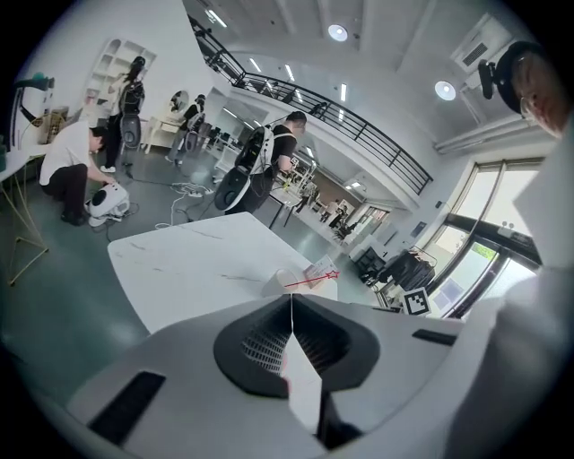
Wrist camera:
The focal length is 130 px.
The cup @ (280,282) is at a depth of 39 centimetres.
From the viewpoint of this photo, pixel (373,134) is 307 centimetres away.
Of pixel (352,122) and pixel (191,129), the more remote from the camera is pixel (352,122).
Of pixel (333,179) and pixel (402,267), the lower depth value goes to pixel (402,267).
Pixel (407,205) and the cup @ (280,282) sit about 451 centimetres from each other.
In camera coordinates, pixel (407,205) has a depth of 315 centimetres.
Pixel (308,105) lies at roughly 364 centimetres from the camera.
